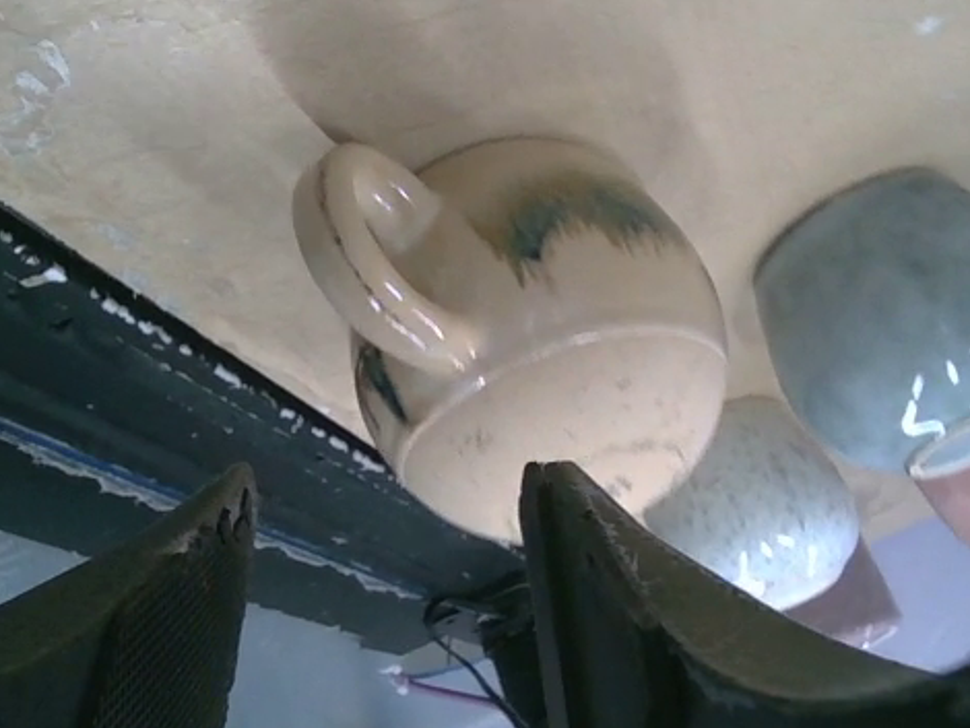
[INFO] the grey mug at (919, 306) L-R distance from jaws (millimeters; positive means right): 152
[INFO] the grey mug at (919, 306) approach depth from the gripper tips (millimeters): 108
